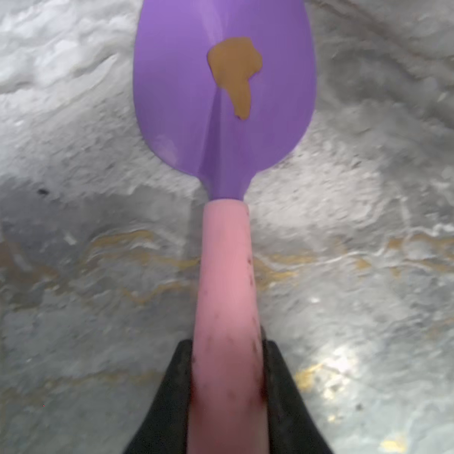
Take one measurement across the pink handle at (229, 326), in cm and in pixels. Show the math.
Physical size ~ 2.1 cm
Opposite edges: (195, 326), (259, 326)
Size in the image = 259 - 195 = 64 px
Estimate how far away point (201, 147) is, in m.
0.106
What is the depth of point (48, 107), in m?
0.111
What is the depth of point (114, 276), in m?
0.104
